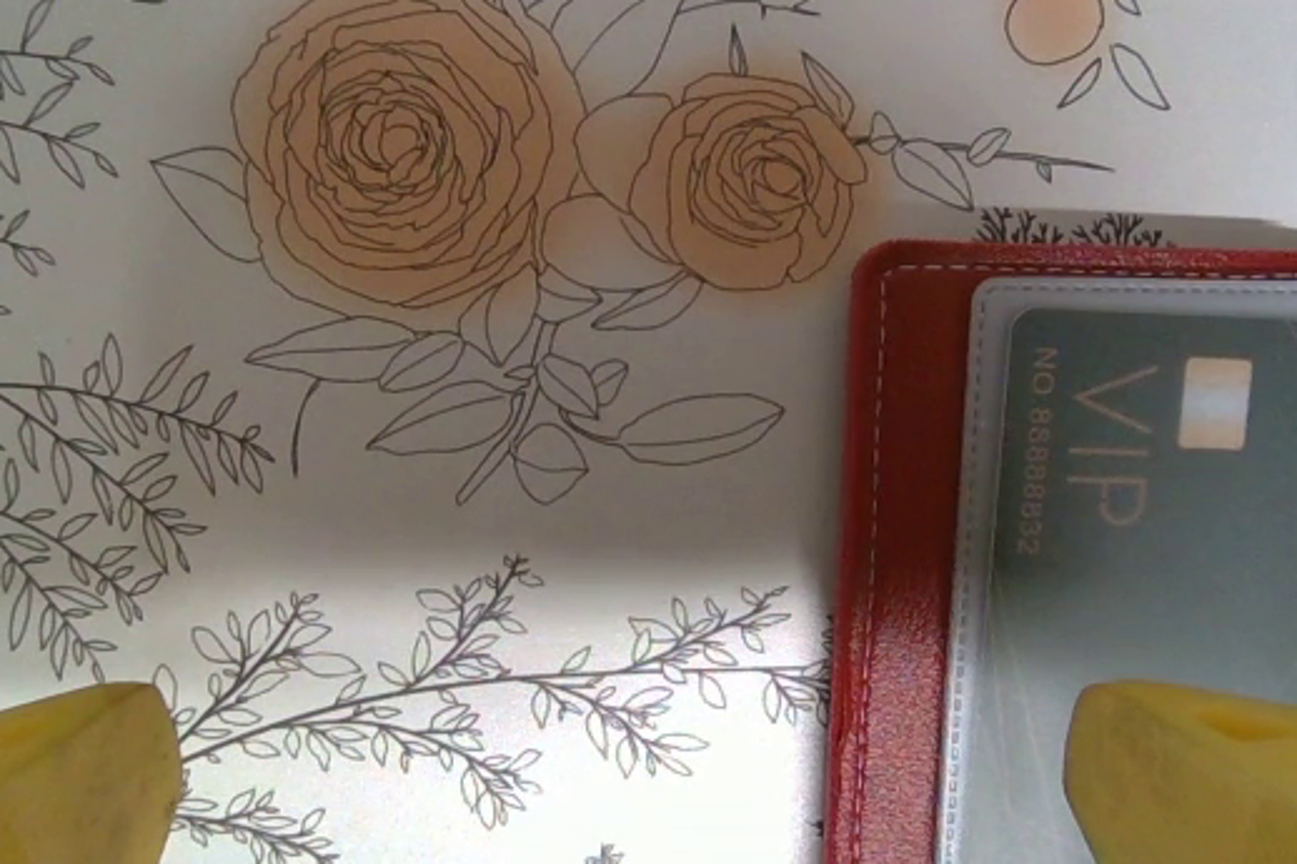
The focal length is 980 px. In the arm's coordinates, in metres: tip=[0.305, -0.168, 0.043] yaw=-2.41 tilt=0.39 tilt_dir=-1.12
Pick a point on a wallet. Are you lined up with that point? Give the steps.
Wallet: pixel (1228, 324)
Spot straight below the gripper: (630, 621)
Error right in the image ~ 0.072 m
Error up in the image ~ 0.036 m
Image right, in the arm's axes = (cos(yaw), sin(yaw)) = (cos(-2.41), sin(-2.41)) = (-0.744, -0.668)
Image up, in the arm's axes = (-sin(yaw), cos(yaw)) = (0.668, -0.744)
Move = error right * image right + error up * image up = 0.072 * (-0.744, -0.668) + 0.036 * (0.668, -0.744) = (-0.030, -0.075) m
New position = tip + move = (0.305, -0.168) + (-0.030, -0.075) = (0.275, -0.243) m
Distance to move = sqrt((-0.030)**2 + (-0.075)**2) = 0.081 m
Lined up (within 0.02 m)? 0.081 >= 0.02, so no
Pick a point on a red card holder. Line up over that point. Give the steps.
Red card holder: pixel (912, 286)
Spot straight below the gripper: (630, 621)
Error right in the image ~ 0.034 m
Error up in the image ~ 0.041 m
Image right, in the arm's axes = (cos(yaw), sin(yaw)) = (cos(-2.41), sin(-2.41)) = (-0.744, -0.668)
Image up, in the arm's axes = (-sin(yaw), cos(yaw)) = (0.668, -0.744)
Move = error right * image right + error up * image up = 0.034 * (-0.744, -0.668) + 0.041 * (0.668, -0.744) = (0.002, -0.053) m
New position = tip + move = (0.305, -0.168) + (0.002, -0.053) = (0.307, -0.221) m
Distance to move = sqrt(0.002**2 + (-0.053)**2) = 0.053 m
Lined up to begin with (within 0.02 m)? 0.053 >= 0.02, so no
